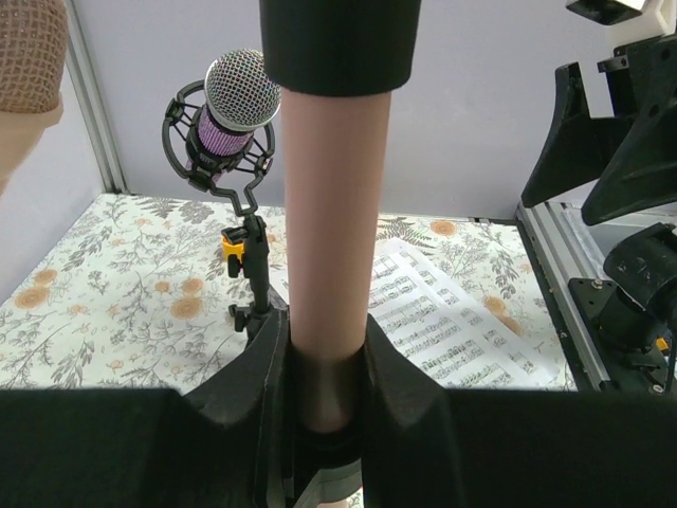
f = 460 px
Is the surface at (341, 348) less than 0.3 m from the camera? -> Yes
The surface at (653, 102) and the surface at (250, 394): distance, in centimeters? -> Roughly 32.5 cm.
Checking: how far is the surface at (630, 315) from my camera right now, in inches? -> That's 20.3 in.
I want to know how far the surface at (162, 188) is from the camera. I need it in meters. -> Its depth is about 0.829 m.
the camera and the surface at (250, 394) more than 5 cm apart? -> Yes
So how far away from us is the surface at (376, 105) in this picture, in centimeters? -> It's roughly 7.4 cm from the lens.
